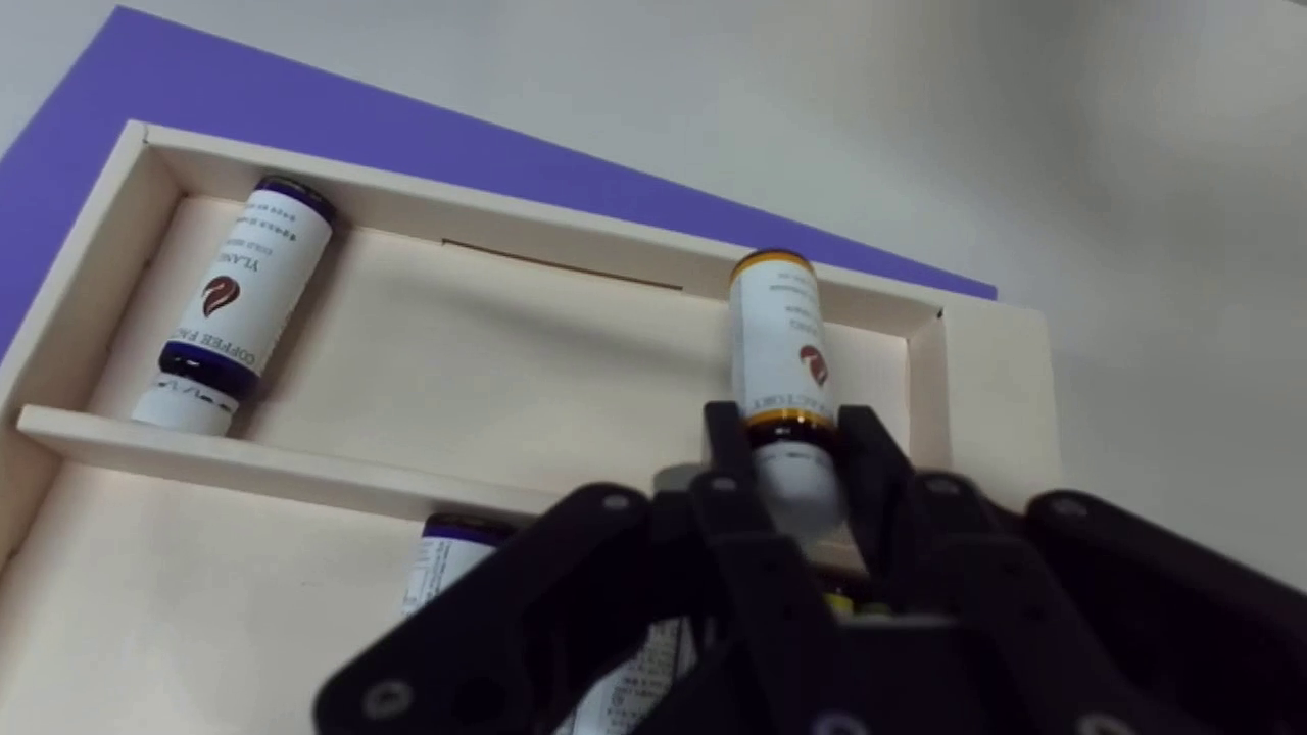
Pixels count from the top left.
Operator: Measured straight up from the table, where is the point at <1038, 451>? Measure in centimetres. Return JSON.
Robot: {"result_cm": 3}
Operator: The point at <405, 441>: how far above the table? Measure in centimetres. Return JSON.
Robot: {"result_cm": 0}
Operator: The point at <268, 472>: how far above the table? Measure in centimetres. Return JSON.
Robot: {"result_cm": 2}
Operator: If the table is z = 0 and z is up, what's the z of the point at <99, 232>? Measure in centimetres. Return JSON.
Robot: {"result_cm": 3}
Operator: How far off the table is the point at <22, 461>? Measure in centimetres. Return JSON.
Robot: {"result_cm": 2}
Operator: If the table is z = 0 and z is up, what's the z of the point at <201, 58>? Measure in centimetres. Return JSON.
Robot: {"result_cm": 0}
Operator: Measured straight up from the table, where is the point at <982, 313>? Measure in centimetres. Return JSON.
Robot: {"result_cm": 3}
